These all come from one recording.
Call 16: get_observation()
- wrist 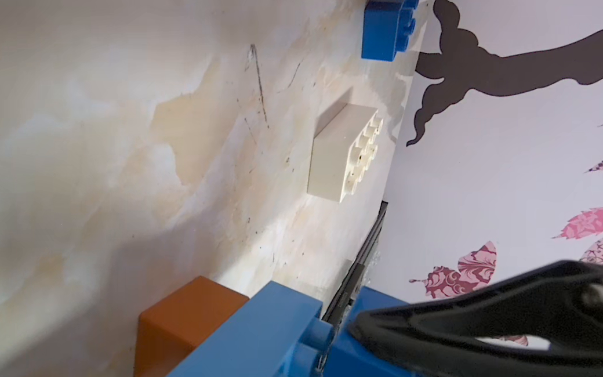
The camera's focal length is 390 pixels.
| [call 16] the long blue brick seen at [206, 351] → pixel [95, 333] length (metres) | 0.026 |
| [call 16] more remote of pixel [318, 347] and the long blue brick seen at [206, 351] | pixel [318, 347] |
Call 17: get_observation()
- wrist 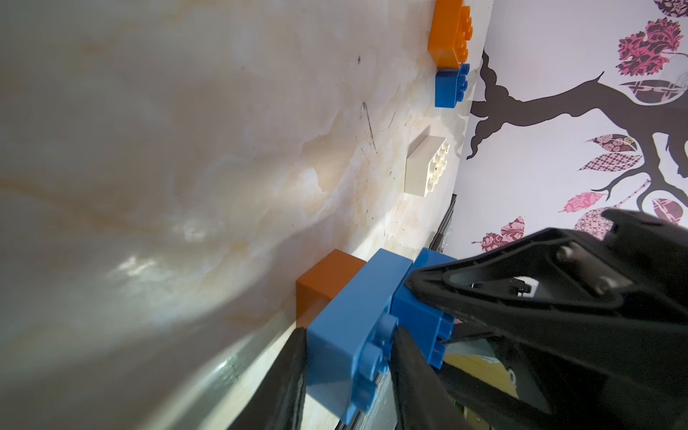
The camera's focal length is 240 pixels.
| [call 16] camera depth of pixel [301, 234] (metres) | 0.236 |
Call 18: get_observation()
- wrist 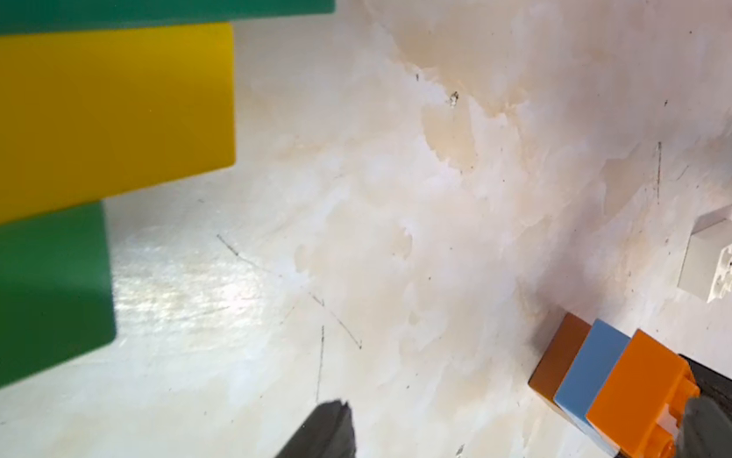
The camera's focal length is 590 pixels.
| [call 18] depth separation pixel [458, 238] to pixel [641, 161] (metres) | 0.062 |
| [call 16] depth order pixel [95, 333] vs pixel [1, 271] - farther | pixel [95, 333] |
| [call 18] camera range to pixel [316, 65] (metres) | 0.123 |
